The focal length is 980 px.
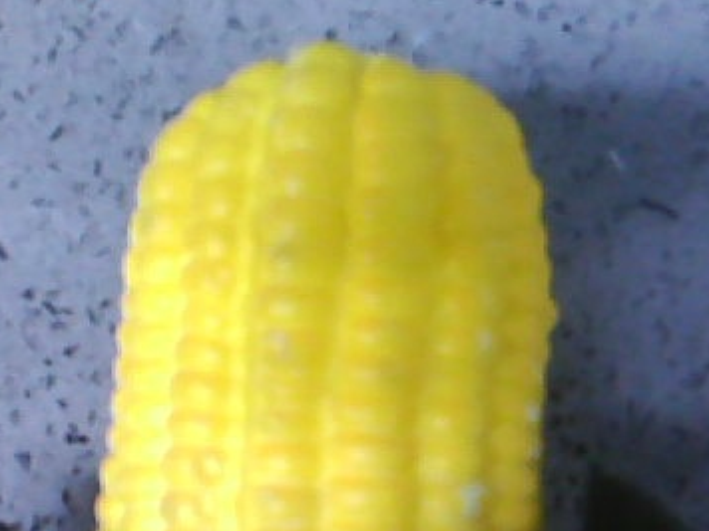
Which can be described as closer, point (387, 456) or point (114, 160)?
point (387, 456)

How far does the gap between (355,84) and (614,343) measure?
0.210 ft

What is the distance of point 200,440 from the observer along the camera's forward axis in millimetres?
97

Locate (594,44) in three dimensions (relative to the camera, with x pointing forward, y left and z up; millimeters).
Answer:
(157, -37, 34)

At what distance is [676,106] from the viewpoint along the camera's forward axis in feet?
0.512

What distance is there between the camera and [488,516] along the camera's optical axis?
0.099m

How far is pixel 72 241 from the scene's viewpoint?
0.145m

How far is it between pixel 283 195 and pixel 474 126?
0.023 meters

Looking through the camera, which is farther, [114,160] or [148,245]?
[114,160]

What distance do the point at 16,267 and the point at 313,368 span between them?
66mm

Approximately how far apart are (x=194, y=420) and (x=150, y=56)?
0.073 m

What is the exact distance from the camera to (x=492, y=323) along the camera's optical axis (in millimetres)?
103

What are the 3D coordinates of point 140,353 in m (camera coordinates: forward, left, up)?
(0.105, 0.023, -0.009)

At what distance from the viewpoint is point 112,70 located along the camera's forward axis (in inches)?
5.94

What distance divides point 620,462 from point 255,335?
2.74 inches

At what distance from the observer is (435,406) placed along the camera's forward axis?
0.098 m

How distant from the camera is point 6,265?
14.3cm

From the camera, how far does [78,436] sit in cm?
13.9

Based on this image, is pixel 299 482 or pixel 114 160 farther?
pixel 114 160

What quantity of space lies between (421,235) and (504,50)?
0.212 feet

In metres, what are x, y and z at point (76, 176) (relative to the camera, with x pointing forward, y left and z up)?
(0.147, 0.042, 0.014)
